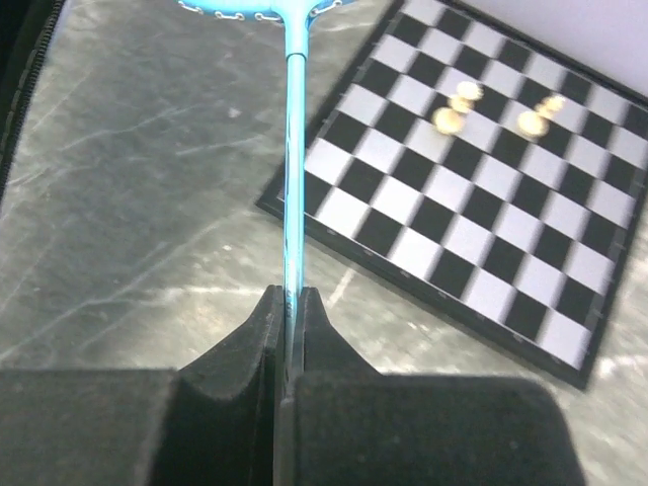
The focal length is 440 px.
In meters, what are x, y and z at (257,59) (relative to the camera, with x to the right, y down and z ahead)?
(-0.068, -0.187, 0.444)

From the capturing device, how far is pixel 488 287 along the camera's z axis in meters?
0.379

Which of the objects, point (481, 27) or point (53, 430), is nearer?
point (53, 430)

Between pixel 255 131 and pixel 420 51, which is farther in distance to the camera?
pixel 420 51

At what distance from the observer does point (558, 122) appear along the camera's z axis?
17.42 inches

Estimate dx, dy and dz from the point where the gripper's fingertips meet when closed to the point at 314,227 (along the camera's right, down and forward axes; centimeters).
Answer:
(0.2, -3.1, 22.7)

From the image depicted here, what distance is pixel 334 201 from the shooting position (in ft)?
1.262

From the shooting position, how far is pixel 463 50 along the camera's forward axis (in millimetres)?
454

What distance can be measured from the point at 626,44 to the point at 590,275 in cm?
24.0

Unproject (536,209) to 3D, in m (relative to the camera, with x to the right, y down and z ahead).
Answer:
(0.195, -0.031, 0.408)

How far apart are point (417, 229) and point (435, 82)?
158 mm

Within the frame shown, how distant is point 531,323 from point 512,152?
162 mm

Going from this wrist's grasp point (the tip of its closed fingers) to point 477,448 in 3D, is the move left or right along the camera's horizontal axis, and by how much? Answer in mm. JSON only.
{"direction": "right", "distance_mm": 21}

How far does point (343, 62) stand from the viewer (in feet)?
1.491

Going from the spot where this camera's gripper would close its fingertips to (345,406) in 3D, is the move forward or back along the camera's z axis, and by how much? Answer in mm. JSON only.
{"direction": "back", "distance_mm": 117}

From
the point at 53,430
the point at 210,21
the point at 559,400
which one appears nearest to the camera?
the point at 53,430

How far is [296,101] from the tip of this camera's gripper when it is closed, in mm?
69

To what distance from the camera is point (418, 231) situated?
1.268ft

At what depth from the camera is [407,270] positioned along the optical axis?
0.375 m

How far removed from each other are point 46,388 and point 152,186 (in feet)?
1.267

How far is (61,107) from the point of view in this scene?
401mm

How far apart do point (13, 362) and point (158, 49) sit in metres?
0.314

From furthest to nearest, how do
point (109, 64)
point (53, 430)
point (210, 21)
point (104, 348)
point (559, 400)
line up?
point (210, 21), point (109, 64), point (559, 400), point (104, 348), point (53, 430)

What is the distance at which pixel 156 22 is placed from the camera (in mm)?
442

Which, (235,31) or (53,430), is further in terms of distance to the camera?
(235,31)

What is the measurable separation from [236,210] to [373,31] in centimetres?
23.3

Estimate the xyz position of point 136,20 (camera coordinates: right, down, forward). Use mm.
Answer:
(-193, -228, 439)
